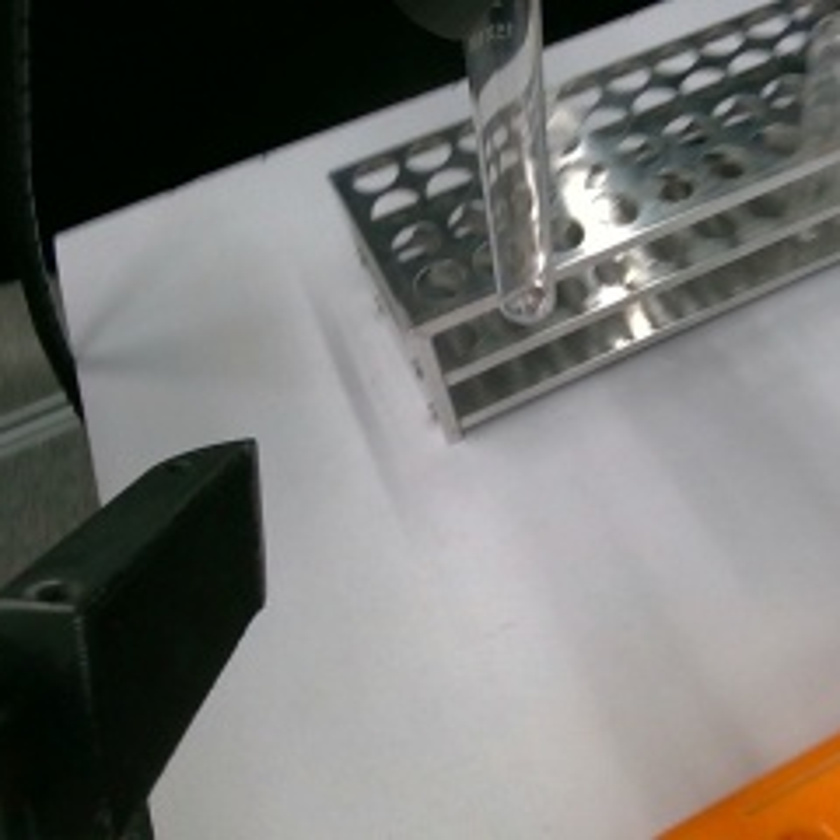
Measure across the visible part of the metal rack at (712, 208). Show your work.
Actual size ~ 12.1 cm
Opposite edges: (620, 59), (734, 307)
Size in pixels = sqrt((734 - 620)**2 + (307 - 59)**2) = 273 px
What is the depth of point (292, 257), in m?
0.401
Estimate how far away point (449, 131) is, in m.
0.318
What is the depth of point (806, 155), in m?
0.283
